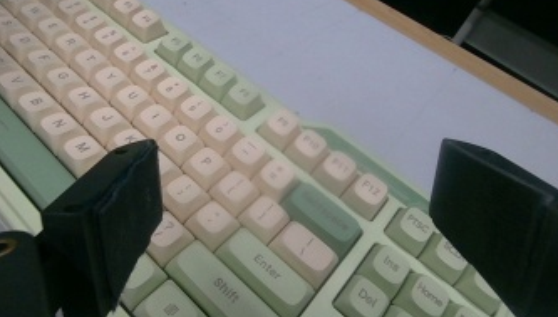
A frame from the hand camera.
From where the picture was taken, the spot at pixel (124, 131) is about 17.4 cm away.
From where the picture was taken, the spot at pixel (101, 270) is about 6.6 cm away.
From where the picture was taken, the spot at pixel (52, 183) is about 14.9 cm away.
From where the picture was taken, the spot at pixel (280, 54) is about 30.6 cm away.
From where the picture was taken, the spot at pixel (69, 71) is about 19.0 cm away.
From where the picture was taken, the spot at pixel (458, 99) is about 33.2 cm away.
